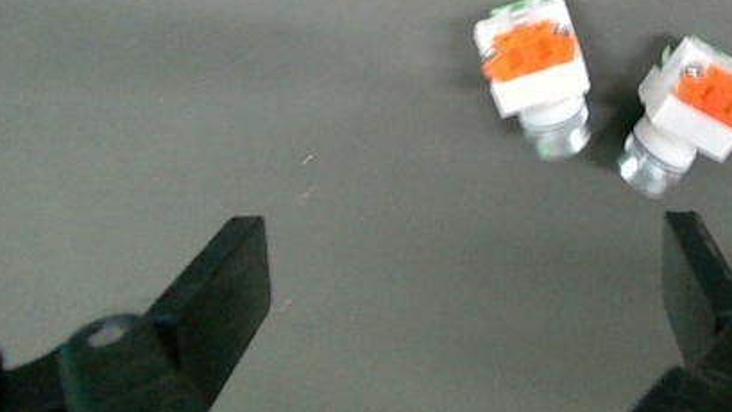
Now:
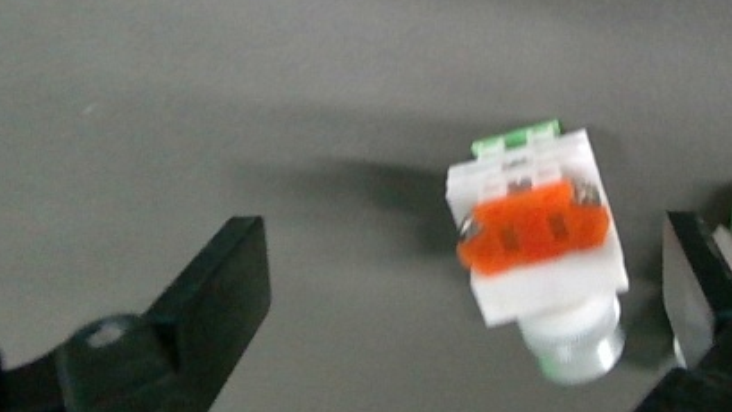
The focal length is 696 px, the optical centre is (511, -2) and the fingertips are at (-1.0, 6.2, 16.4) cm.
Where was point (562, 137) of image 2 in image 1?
[548, 0]
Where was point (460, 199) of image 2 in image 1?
[482, 37]
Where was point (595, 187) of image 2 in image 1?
[567, 26]
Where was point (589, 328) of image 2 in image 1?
[566, 120]
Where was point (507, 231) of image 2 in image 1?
[512, 55]
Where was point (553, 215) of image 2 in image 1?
[541, 42]
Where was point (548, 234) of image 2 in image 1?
[539, 55]
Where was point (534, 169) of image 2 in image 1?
[529, 17]
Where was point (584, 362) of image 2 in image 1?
[562, 143]
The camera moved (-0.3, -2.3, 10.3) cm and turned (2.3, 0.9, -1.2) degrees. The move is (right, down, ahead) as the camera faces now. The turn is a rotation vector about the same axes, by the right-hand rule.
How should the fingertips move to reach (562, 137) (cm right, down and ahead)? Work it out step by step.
Match in image 1: (548, 0)
Lens distortion: small
Corrected for the turn = (548, 0) rotated by (-2.3, -0.9, 1.2) degrees = (537, 29)
Disparity in y = 29 - 137 = -108 px
Pixels from centre = 29 - (-2) = 31 px
Depth = (focal length · move down - pixels from centre · move ahead) / disparity = (696 · (-2.3) - 31 · 10.3) / (-108) = (-1600.8 - 319.3) / (-108) = -1920.1 / (-108) = 17.8 cm
Right of the camera = (x - centre x) · depth / focal length = (562 - 511) · 17.8 / 696 = 1.3 cm
Down from the camera = (y - centre y) · depth / focal length = (137 - (-2)) · 17.8 / 696 = 3.6 cm
Offset = (right, down, depth) - fingertips = (1.3, 3.6, 17.8) - (-1.0, 6.2, 16.4) = (2.3, -2.6, 1.4) cm
Between the fingers? no
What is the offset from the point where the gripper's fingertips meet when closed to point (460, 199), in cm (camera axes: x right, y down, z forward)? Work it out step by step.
Match in image 1: (482, 37)
Lens distortion: small
Corrected for the turn = (482, 37) rotated by (-2.3, -0.9, 1.2) degrees = (470, 64)
Disparity in y = 64 - 199 = -135 px
Pixels from centre = 64 - (-2) = 66 px
Depth = (focal length · move down - pixels from centre · move ahead) / disparity = (696 · (-2.3) - 66 · 10.3) / (-135) = (-1600.8 - 679.8) / (-135) = -2280.6 / (-135) = 16.9 cm
Right of the camera = (x - centre x) · depth / focal length = (460 - 511) · 16.9 / 696 = -1.2 cm
Down from the camera = (y - centre y) · depth / focal length = (199 - (-2)) · 16.9 / 696 = 4.9 cm
Offset = (right, down, depth) - fingertips = (-1.2, 4.9, 16.9) - (-1.0, 6.2, 16.4) = (-0.2, -1.3, 0.5) cm
Between the fingers? maybe
